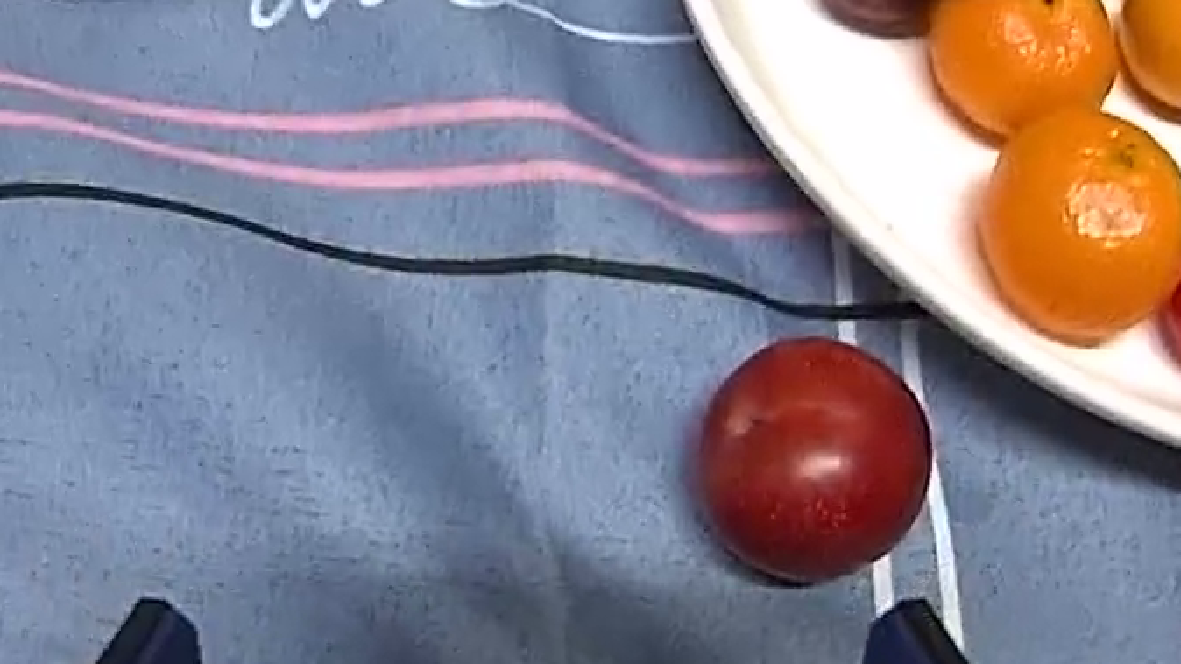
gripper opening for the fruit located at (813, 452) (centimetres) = 4.0
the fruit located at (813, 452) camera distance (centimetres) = 16.9
